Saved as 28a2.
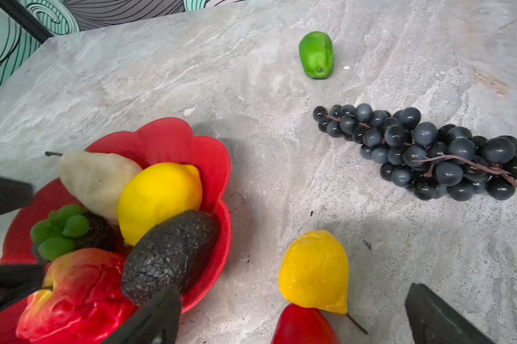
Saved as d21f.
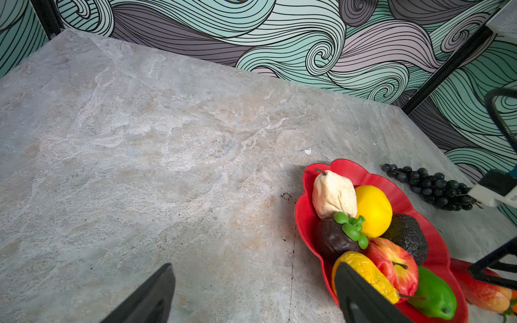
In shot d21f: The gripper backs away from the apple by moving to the left.
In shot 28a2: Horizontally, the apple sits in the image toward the left.
